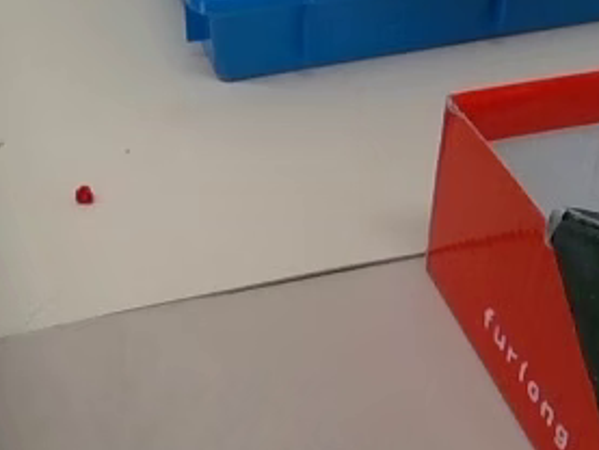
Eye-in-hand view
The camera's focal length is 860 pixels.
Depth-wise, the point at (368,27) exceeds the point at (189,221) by 9.2 centimeters.
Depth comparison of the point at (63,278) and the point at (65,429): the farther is the point at (63,278).
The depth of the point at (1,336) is 33.0 centimeters.
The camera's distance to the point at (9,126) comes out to 44.6 centimeters.
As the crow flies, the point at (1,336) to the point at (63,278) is 3.9 centimeters.
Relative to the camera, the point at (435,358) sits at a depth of 32.5 centimeters.
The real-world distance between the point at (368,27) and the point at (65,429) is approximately 28.7 centimeters.
